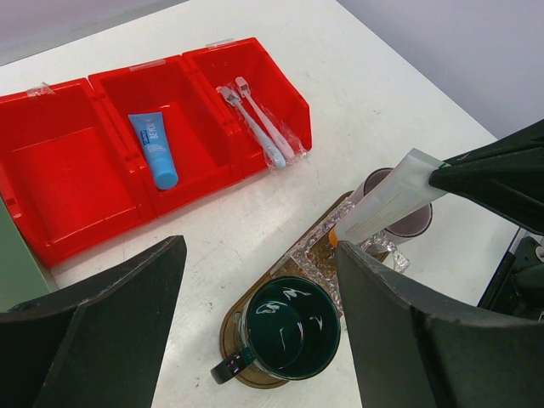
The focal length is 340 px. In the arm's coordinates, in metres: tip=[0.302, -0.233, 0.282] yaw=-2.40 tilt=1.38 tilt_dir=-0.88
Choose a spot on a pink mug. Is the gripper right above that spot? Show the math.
Pink mug: pixel (414, 224)
Spot straight below the gripper: (206, 329)
Error right in the image ~ 0.214 m
Error up in the image ~ 0.109 m
Image right, in the arm's axes = (cos(yaw), sin(yaw)) = (cos(-2.40), sin(-2.40)) = (-0.737, -0.675)
Image up, in the arm's axes = (-sin(yaw), cos(yaw)) = (0.675, -0.737)
Move = error right * image right + error up * image up = 0.214 * (-0.737, -0.675) + 0.109 * (0.675, -0.737) = (-0.084, -0.225) m
New position = tip + move = (0.302, -0.233) + (-0.084, -0.225) = (0.218, -0.458) m
Length of the move = sqrt((-0.084)**2 + (-0.225)**2) = 0.240 m
Lined up (within 0.02 m)? 0.240 >= 0.02, so no
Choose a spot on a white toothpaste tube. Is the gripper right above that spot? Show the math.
White toothpaste tube: pixel (384, 203)
Spot straight below the gripper: (206, 329)
Error right in the image ~ 0.119 m
Error up in the image ~ 0.077 m
Image right, in the arm's axes = (cos(yaw), sin(yaw)) = (cos(-2.40), sin(-2.40)) = (-0.737, -0.675)
Image up, in the arm's axes = (-sin(yaw), cos(yaw)) = (0.675, -0.737)
Move = error right * image right + error up * image up = 0.119 * (-0.737, -0.675) + 0.077 * (0.675, -0.737) = (-0.036, -0.137) m
New position = tip + move = (0.302, -0.233) + (-0.036, -0.137) = (0.266, -0.370) m
Length of the move = sqrt((-0.036)**2 + (-0.137)**2) = 0.142 m
Lined up (within 0.02 m)? 0.142 >= 0.02, so no
